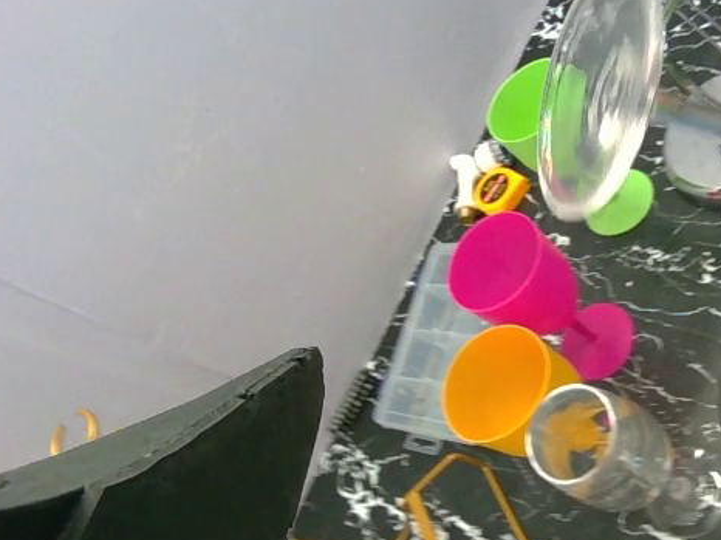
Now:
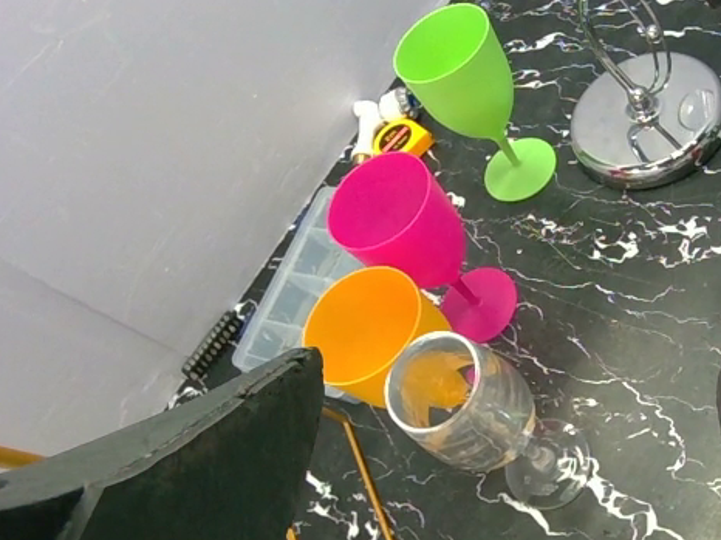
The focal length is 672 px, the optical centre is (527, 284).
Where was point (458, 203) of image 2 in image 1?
[563, 243]
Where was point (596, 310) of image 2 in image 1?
[714, 334]
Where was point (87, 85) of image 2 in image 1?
[222, 189]
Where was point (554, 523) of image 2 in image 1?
out of view
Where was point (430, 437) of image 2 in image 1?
[576, 486]
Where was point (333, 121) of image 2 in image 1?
[433, 178]
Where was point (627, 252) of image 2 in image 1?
out of view
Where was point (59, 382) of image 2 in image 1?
hidden
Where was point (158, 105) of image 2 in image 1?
[282, 195]
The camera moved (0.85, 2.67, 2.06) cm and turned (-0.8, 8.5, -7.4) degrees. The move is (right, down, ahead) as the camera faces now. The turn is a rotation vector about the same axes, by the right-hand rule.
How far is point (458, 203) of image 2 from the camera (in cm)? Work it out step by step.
Same point in image 1: (563, 243)
Lens distortion: small
Without the rotation = (563, 243) rotated by (0.8, -8.5, 7.4) degrees = (469, 232)
Shift in y = 232 - 203 = 29 px
Pixels from centre = 232 - 284 = -52 px
Depth = (focal length * move down - pixels from centre * move ahead) / shift = (672 * 2.67 - (-52) * 2.06) / 29 = (1794.24 - (-107.12)) / 29 = 1901.36 / 29 = 65.6 cm
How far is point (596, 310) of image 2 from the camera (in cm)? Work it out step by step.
Same point in image 1: (714, 334)
Lens distortion: small
Without the rotation = (714, 334) rotated by (0.8, -8.5, 7.4) degrees = (603, 340)
Shift in y = 340 - 310 = 30 px
Pixels from centre = 340 - 284 = 56 px
Depth = (focal length * move down - pixels from centre * move ahead) / shift = (672 * 2.67 - 56 * 2.06) / 30 = (1794.24 - 115.36) / 30 = 1678.88 / 30 = 56.0 cm
